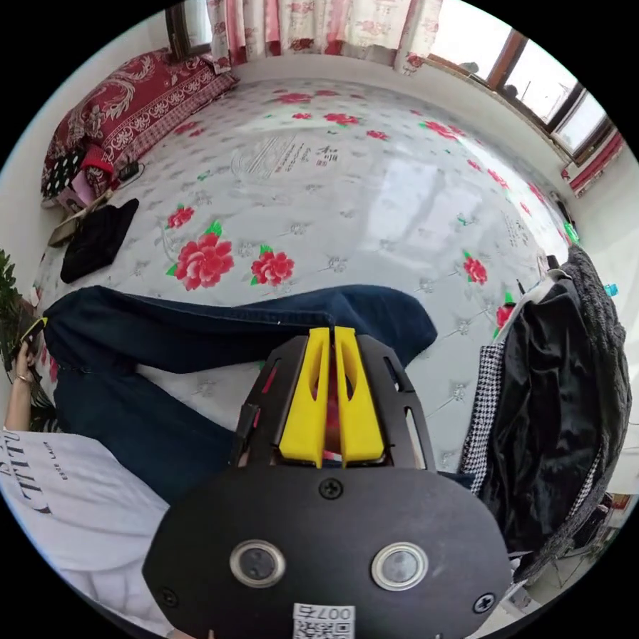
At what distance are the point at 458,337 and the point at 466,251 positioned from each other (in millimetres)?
290

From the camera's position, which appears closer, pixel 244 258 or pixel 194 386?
pixel 194 386

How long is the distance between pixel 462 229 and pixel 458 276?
204mm

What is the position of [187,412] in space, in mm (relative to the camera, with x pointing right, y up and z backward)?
(-295, -200, -356)

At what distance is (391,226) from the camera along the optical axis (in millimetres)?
508

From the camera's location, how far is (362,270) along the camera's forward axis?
0.466 m

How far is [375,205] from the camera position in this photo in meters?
0.526

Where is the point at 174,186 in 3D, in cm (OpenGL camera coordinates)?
(-55.4, 51.8, -55.0)

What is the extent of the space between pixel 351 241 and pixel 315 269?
124 mm

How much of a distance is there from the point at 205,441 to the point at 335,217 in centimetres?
63.8

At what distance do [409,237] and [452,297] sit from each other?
0.661 ft

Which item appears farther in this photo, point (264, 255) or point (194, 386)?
point (264, 255)

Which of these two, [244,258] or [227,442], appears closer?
[227,442]

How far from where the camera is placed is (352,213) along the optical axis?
1.685 ft

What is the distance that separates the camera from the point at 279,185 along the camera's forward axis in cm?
54.0

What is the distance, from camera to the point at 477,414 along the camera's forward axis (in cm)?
36.3

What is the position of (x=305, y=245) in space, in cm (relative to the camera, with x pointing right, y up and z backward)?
(-3.5, 18.4, -48.0)

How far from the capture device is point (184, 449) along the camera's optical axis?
0.331 metres

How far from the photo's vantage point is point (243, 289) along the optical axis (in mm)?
445

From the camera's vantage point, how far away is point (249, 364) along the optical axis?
1.313ft

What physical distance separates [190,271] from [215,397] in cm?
32.5
